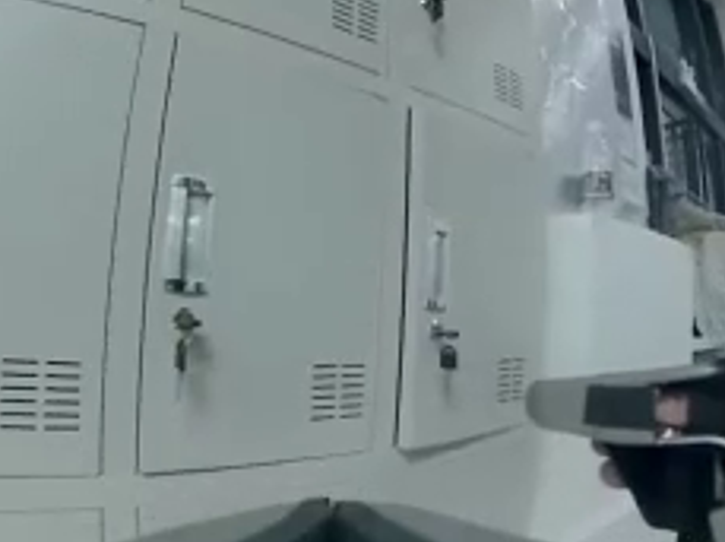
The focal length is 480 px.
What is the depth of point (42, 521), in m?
0.347
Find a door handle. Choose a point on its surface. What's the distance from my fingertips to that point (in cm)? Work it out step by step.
Where the fingertips would meet: at (358, 486), depth: about 11.0 cm
Door handle: at (188, 223), depth: about 43.1 cm
Forward = object depth - fingertip depth = 43.1 - 11.0 = 32.1 cm
Right of the fingertips: about -13.5 cm
Down from the fingertips: about -9.3 cm
Distance = sqrt(forward^2 + right^2 + down^2) = sqrt(32.1^2 + (-13.5)^2 + (-9.3)^2) = 36.0 cm
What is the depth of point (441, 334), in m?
0.567
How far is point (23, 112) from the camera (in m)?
0.360
